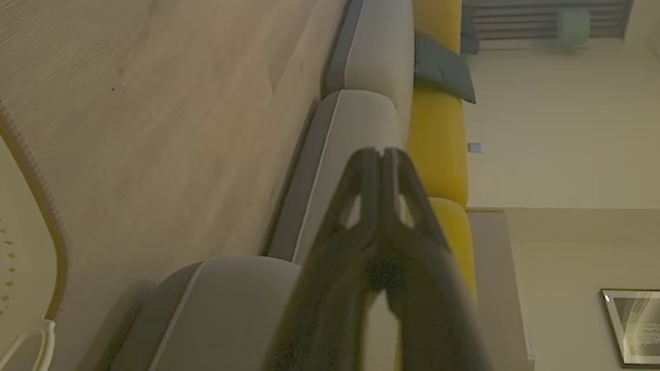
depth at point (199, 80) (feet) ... 3.6
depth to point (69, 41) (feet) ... 2.3
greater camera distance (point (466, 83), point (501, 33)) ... point (501, 33)
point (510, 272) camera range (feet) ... 7.9
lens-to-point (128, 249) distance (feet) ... 2.9
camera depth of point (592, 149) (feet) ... 9.9
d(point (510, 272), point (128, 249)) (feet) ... 6.5
